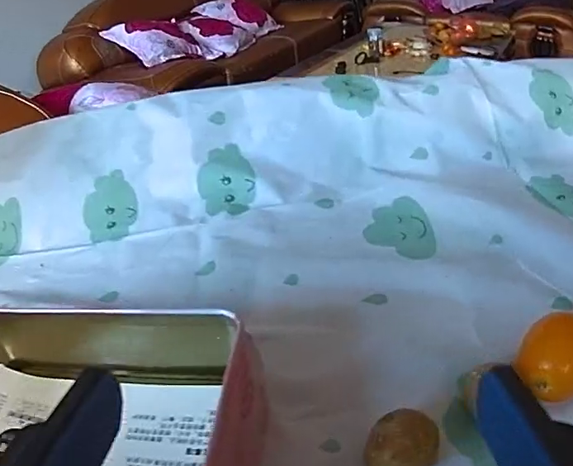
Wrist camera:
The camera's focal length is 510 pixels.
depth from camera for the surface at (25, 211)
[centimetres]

The camera is 36.2 centimetres from the surface at (25, 211).

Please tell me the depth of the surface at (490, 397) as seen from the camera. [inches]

Depth: 4.1 inches.

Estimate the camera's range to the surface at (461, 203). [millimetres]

Somewhere near 319 millimetres.

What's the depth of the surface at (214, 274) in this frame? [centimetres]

It's about 29.6 centimetres away.

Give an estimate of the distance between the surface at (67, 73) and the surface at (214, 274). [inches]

It's about 94.3 inches.

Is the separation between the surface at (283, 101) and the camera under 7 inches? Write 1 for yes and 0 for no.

0

